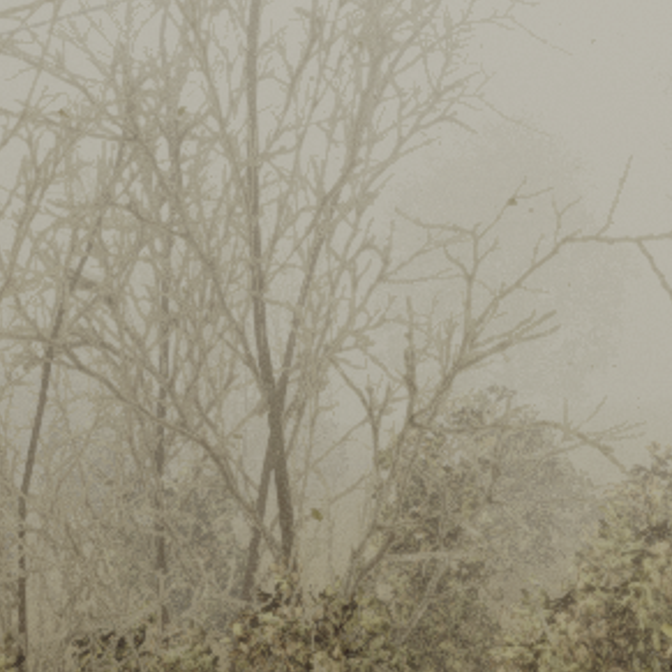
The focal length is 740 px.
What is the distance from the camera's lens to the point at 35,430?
25.1 ft

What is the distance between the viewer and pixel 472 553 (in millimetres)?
6685

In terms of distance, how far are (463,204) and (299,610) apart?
3045 cm

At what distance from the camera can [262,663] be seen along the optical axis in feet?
24.3

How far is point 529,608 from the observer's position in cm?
821

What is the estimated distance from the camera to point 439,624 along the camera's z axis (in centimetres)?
996

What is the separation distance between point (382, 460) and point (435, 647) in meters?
2.49

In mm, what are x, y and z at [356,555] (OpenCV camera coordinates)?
(165, 1934, 7411)

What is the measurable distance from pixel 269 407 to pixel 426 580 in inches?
112

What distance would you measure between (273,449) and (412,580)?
258 centimetres

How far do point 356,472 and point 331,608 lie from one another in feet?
72.2

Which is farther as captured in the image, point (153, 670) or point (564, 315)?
point (564, 315)

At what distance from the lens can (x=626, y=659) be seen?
8.41 m

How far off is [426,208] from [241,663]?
30.0 metres

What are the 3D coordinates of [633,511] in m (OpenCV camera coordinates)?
(4.21, 2.34, 11.46)

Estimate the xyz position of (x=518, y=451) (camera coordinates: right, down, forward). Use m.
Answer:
(3.30, 1.94, 14.40)

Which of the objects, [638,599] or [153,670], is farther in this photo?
[153,670]

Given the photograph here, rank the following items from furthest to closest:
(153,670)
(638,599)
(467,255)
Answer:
(467,255) > (153,670) > (638,599)

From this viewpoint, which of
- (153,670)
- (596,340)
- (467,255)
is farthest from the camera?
(596,340)

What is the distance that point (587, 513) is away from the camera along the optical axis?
56.3 ft

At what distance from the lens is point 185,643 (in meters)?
8.25

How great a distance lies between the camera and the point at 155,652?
26.1 feet

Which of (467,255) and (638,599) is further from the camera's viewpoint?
(467,255)
